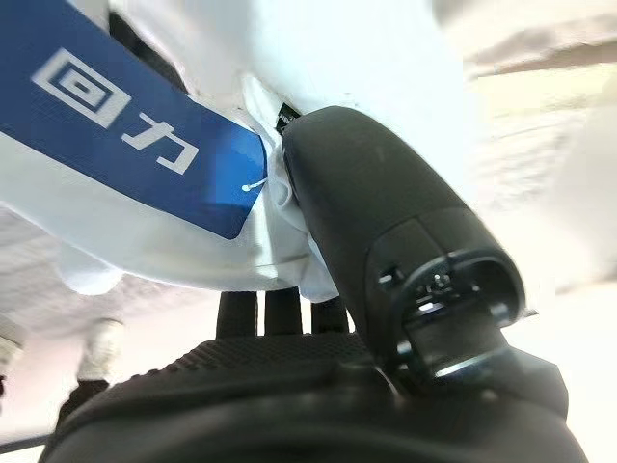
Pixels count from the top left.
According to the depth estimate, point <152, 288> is 945 millimeters from the camera.
